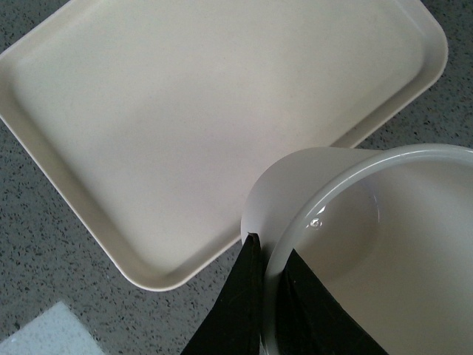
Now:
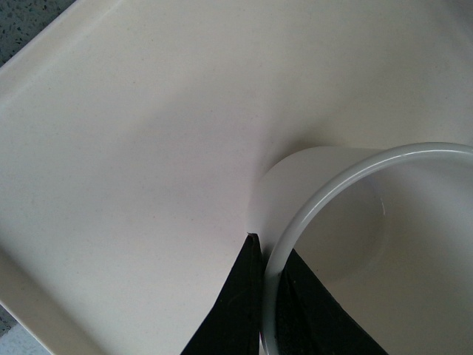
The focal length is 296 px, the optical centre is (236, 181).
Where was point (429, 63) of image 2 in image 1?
[358, 22]
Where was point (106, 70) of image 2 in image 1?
[130, 21]
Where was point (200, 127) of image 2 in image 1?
[193, 61]
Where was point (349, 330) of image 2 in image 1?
on the gripper
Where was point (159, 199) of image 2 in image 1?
[160, 110]
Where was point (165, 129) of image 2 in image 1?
[168, 61]
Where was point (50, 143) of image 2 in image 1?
[86, 69]
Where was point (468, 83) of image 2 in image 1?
[386, 37]
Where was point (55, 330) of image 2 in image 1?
[77, 202]
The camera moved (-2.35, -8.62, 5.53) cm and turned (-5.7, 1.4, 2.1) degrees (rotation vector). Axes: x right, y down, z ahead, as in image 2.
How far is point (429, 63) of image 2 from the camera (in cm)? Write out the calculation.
In image 1: (358, 22)
Lens distortion: small
Corrected for the turn = (358, 22) rotated by (5.7, -1.4, -2.1) degrees = (350, -21)
Shift in y = -21 - 63 = -84 px
Pixels from centre = -21 - 181 = -202 px
Depth = (focal length · move down - pixels from centre · move ahead) / shift = (296 · (-8.62) - (-202) · 5.53) / (-84) = (-2551.52 - (-1117.06)) / (-84) = -1434.46 / (-84) = 17.1 cm
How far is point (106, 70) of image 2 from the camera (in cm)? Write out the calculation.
In image 1: (130, 21)
Lens distortion: small
Corrected for the turn = (130, 21) rotated by (5.7, -1.4, -2.1) degrees = (108, -17)
Shift in y = -17 - 70 = -87 px
Pixels from centre = -17 - 181 = -198 px
Depth = (focal length · move down - pixels from centre · move ahead) / shift = (296 · (-8.62) - (-198) · 5.53) / (-87) = (-2551.52 - (-1094.94)) / (-87) = -1456.58 / (-87) = 16.7 cm
